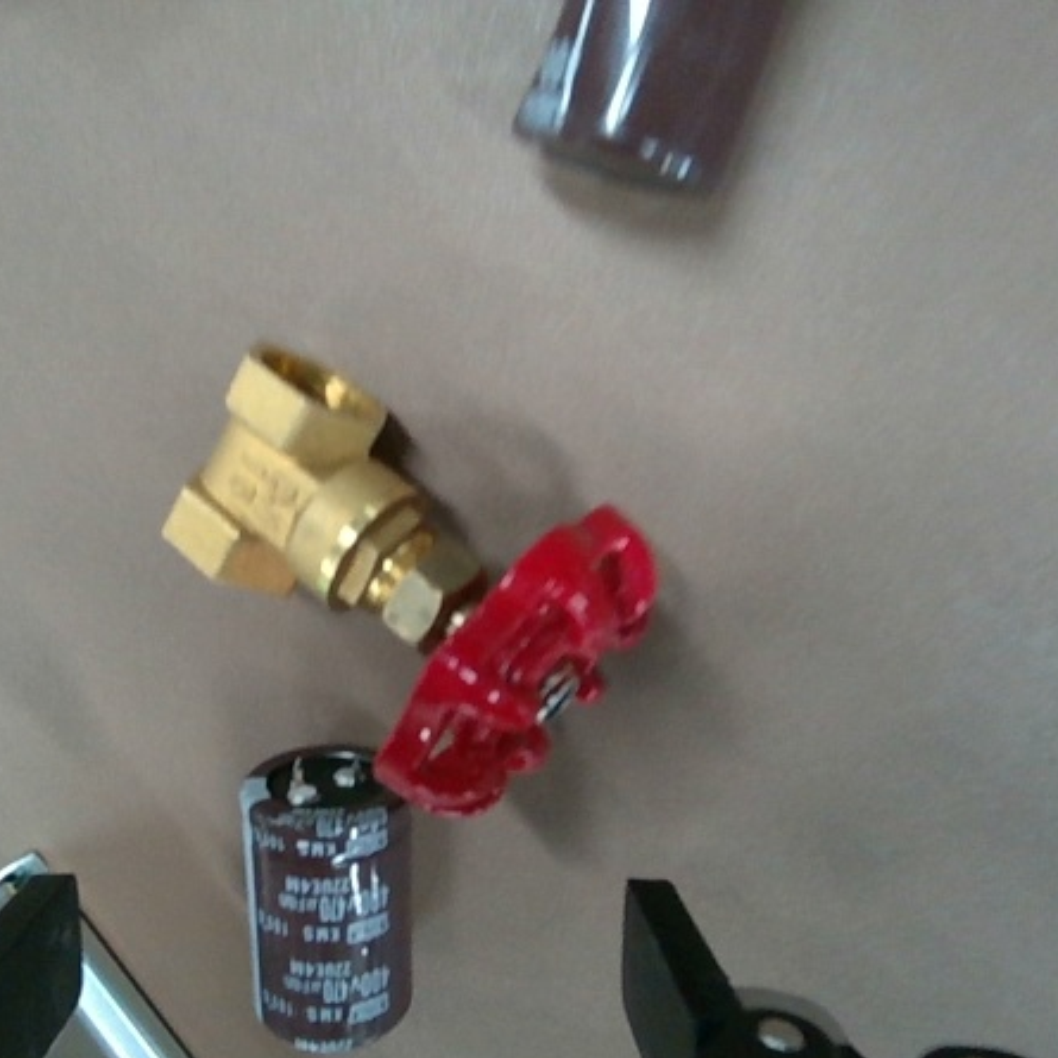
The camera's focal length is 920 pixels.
After a pan to centre the dark capacitor that stops halfway, on which side of centre does the dark capacitor remain, left or right? Answer in JSON.
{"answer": "left"}

Keeping the red handwheel visible while masking the dark capacitor, from which side of the image should a card slide in: left or right? Answer in JSON.
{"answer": "left"}

If you edit the photo so the red handwheel and the brass valve trade places, would the brass valve then be on the right or left of the red handwheel? Answer in JSON.
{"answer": "right"}

Suppose the wrist-camera picture is spun 180 degrees. Of the red handwheel or the dark capacitor, which ends up closer to the image's bottom? Answer in JSON.
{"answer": "the red handwheel"}

